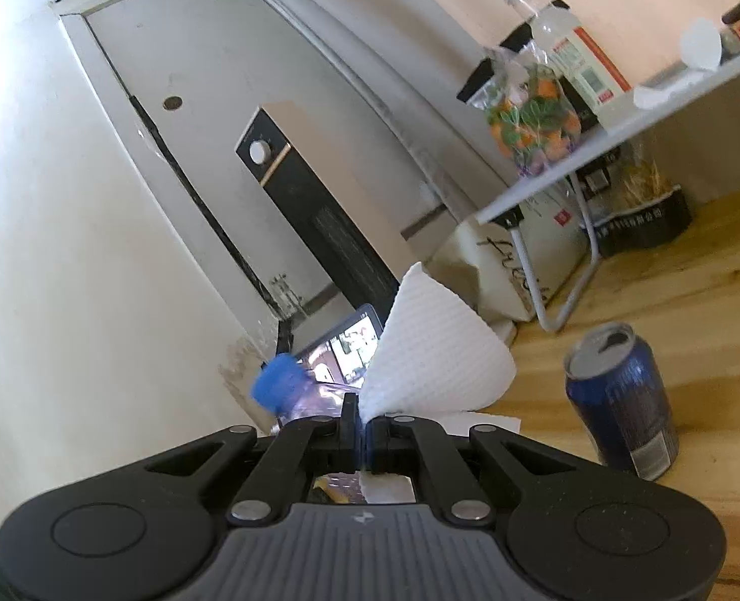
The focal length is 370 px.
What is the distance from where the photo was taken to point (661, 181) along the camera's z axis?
420 mm

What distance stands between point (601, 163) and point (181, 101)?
2.679ft

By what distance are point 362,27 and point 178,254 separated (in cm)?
58.0

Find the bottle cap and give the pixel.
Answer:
[278, 381]

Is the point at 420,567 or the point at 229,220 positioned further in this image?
the point at 229,220

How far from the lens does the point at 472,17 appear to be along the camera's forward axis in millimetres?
498

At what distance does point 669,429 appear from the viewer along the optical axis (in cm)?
17.8

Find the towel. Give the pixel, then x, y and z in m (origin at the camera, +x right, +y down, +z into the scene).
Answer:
[435,355], at (0.022, 0.019, 0.126)

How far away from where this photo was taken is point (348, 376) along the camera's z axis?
491 millimetres

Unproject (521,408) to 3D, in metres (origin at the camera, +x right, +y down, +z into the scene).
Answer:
(0.177, 0.124, 0.396)

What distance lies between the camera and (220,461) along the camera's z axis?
0.220ft

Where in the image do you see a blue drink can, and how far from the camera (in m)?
(620, 401), 0.176 m

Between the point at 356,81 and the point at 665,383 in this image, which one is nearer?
the point at 665,383

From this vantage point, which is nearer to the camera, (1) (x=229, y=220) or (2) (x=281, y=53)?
(1) (x=229, y=220)

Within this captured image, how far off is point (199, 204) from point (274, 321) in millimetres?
262

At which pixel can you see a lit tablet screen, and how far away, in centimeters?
(344, 345), 50.0 centimeters

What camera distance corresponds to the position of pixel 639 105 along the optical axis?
240 mm

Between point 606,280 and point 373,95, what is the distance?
610 mm

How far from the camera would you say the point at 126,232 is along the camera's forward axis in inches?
22.38

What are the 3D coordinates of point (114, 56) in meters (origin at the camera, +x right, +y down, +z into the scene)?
(-0.616, -0.609, 0.602)

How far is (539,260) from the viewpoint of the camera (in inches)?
23.44
